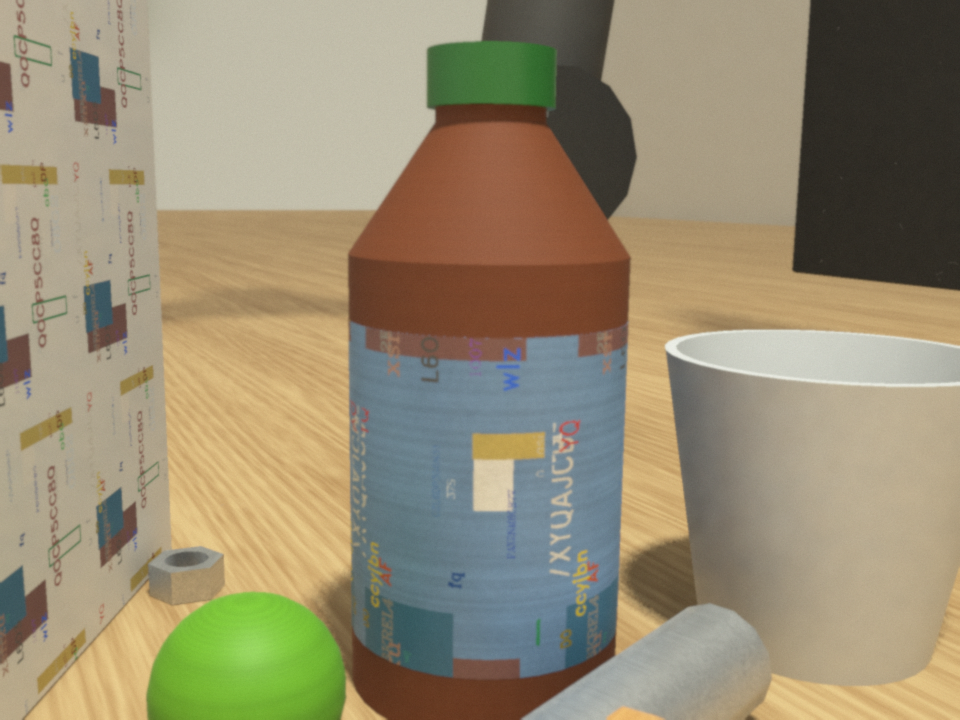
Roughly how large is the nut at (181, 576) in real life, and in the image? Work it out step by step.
Physical span ≈ 2.1 cm
Endpoints: (149, 580), (223, 571)
Span in pixels = √((223 − 149)² + (580 − 571)²) = 75 px
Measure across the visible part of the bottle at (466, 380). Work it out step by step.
Physical span ≈ 6.4 cm
Endpoints: (349, 380), (626, 380)
Span in pixels = 626 − 349 = 277 px
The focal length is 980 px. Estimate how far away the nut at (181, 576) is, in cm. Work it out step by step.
Distance from the camera = focal length × physical span ÷ span in pixels = 980 × 2.1 ÷ 75 = 27.4 cm
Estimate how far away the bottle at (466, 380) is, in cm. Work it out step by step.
Distance from the camera = focal length × physical span ÷ span in pixels = 980 × 6.4 ÷ 277 = 22.6 cm
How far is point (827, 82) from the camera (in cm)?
47.7
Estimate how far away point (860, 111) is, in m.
0.461
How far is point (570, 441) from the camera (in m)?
0.214
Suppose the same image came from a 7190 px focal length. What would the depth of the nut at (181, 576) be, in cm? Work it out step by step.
Distance from the camera = focal length × physical span ÷ span in pixels = 7190 × 2.1 ÷ 75 = 201.3 cm
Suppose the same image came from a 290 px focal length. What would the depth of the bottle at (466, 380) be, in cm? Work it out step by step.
Distance from the camera = focal length × physical span ÷ span in pixels = 290 × 6.4 ÷ 277 = 6.7 cm
